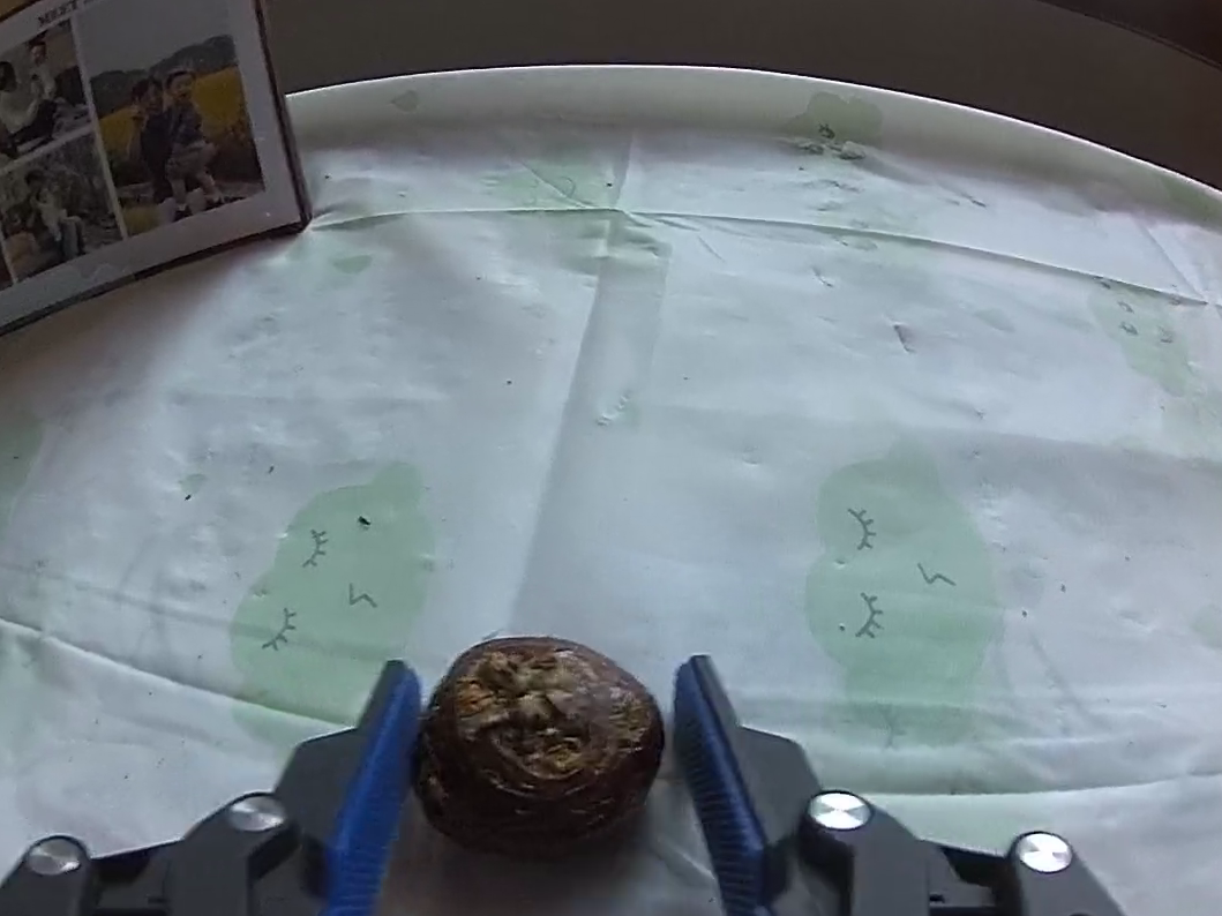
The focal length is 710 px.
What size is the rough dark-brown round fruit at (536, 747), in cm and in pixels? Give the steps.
Actual span ≈ 3.8 cm
Edge pixels: (423, 727), (656, 770)
Span in pixels = √((656 - 423)² + (770 - 727)²) = 237 px
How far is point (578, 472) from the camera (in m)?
0.164
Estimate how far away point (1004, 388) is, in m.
0.168
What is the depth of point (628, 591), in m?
0.143
